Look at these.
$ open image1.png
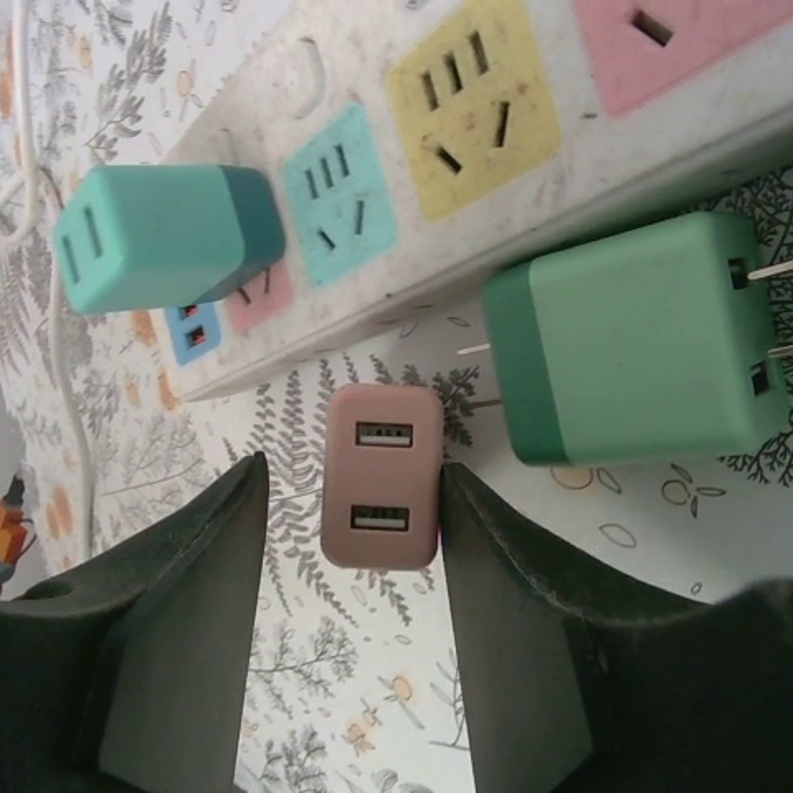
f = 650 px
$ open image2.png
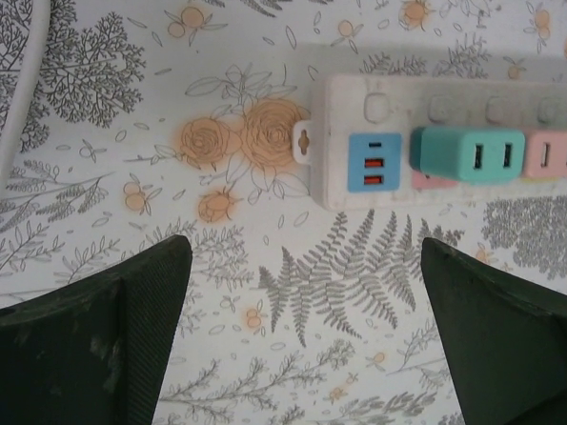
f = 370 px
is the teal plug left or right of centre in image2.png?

Right

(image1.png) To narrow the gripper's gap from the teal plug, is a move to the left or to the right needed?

Left

